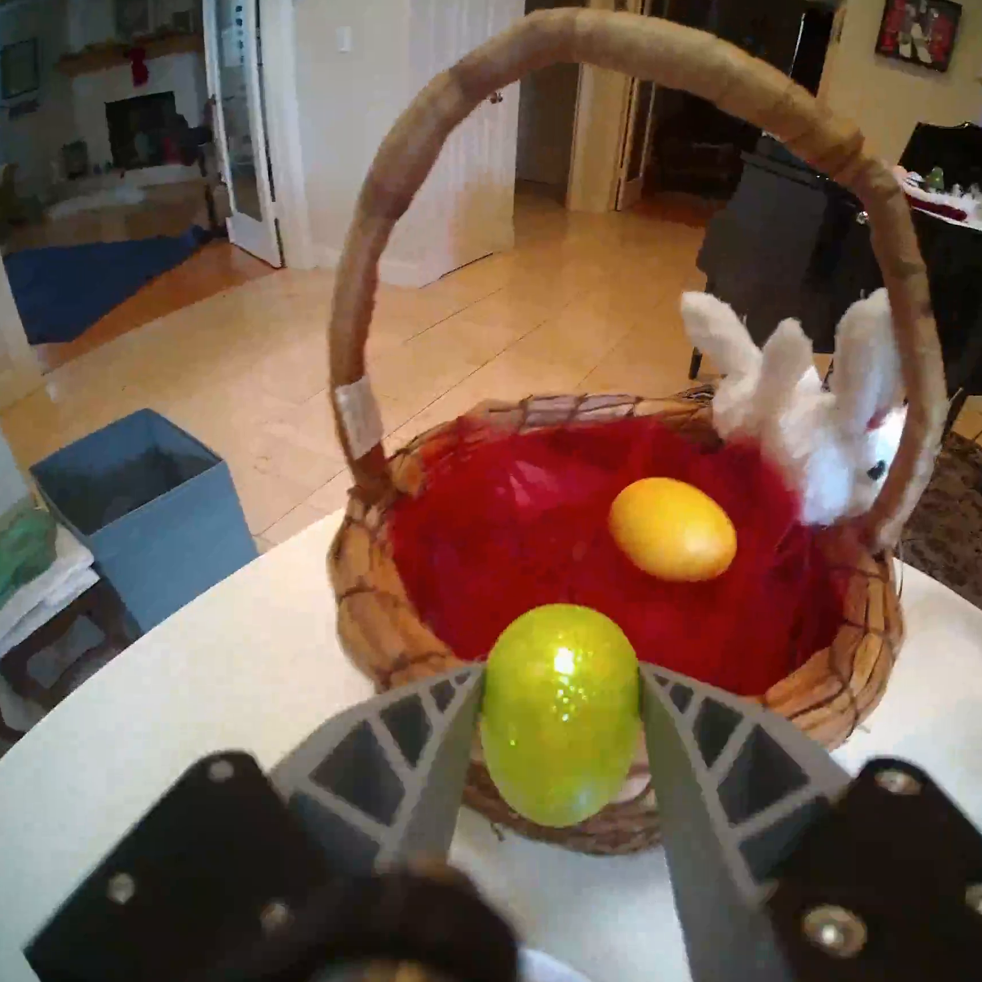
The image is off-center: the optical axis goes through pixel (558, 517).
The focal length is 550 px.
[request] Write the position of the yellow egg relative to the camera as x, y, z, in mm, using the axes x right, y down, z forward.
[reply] (41, 3, 216)
